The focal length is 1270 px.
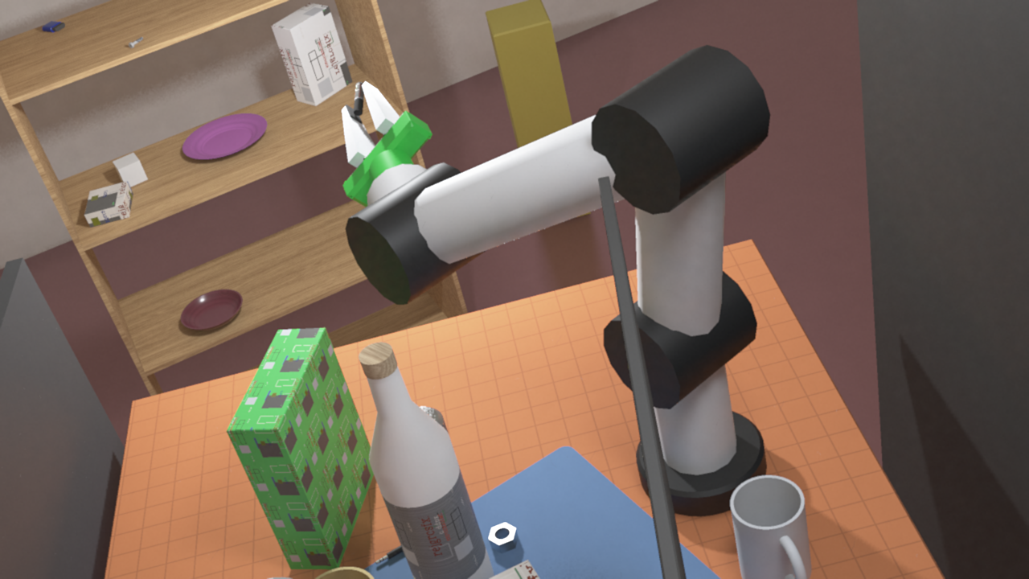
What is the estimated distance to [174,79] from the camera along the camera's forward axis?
3.42 m

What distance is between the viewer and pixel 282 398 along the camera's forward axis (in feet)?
4.05

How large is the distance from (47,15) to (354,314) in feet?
3.72

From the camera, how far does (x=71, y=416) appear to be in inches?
59.89

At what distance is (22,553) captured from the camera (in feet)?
4.24

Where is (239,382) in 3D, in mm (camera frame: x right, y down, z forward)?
(-348, 118, 1610)

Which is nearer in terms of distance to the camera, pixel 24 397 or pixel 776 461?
pixel 776 461

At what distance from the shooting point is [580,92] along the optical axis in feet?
11.74

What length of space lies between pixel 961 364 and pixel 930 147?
25.8 centimetres

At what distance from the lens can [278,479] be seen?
1.24 meters

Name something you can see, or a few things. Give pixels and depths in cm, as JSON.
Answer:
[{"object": "nut", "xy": [506, 542], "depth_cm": 127.6}, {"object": "battery", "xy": [358, 100], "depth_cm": 145.7}]

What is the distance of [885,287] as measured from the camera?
1655mm

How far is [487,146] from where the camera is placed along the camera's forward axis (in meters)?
3.44

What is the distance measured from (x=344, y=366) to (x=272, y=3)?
84.8 centimetres

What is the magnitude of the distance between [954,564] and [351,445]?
83.6 centimetres

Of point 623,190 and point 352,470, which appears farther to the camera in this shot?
point 352,470

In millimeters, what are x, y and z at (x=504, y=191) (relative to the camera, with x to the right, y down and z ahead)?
(-9, -86, 1124)

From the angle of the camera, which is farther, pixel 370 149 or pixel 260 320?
pixel 260 320
